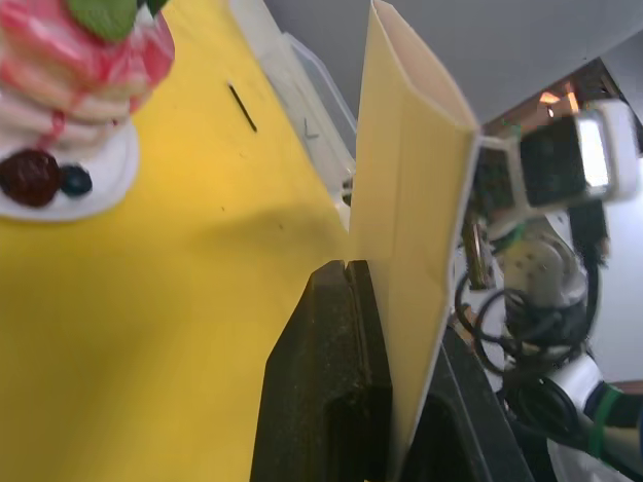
<question>Which is closest to the camera between the spare match @ (243, 108) and the surface at (294, 337)?</question>
<answer>The surface at (294, 337).</answer>
<question>What depth would a depth sensor at the camera report for the surface at (159, 246)? Measure in mm. Roughly is fine.</question>
<answer>205 mm.</answer>
<question>What is the depth separation between the surface at (250, 191) and the surface at (264, 89), the farther of the two? Measure in mm. Roughly is fine.</question>
<answer>140 mm.</answer>
<question>How far does the surface at (250, 191) sit from the spare match @ (243, 108)? Measure in mm. Roughly is fine.</question>
<answer>105 mm.</answer>
<question>please estimate depth for the surface at (259, 288)
Measure in mm. Roughly is fine.</question>
<answer>258 mm.</answer>
<question>What's the straight distance from the surface at (294, 337) over to the surface at (264, 89)? Measure in mm. Roughly is fine.</question>
<answer>428 mm.</answer>
<question>Find the depth of the surface at (567, 178). Measure in mm. Roughly is fine.</question>
<answer>188 mm.</answer>
